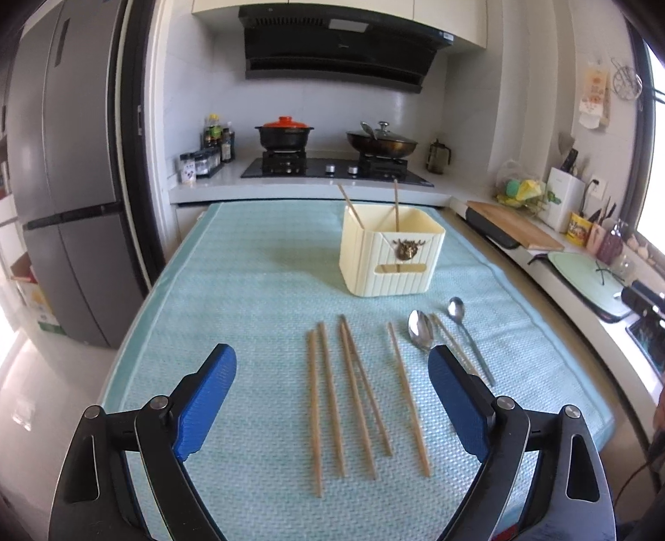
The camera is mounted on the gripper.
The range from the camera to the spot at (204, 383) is 7.9 centimeters.
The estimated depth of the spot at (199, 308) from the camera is 39.2 centimeters.
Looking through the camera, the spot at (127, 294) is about 85.3 centimeters away.
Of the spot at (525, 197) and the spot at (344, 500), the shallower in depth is the spot at (344, 500).
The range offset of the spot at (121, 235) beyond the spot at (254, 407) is 45.9 centimeters.
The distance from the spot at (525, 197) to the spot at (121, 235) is 152.3 centimeters.
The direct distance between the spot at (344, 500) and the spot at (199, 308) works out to 34.9 centimeters.
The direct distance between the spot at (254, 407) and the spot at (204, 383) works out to 22.3 centimeters.
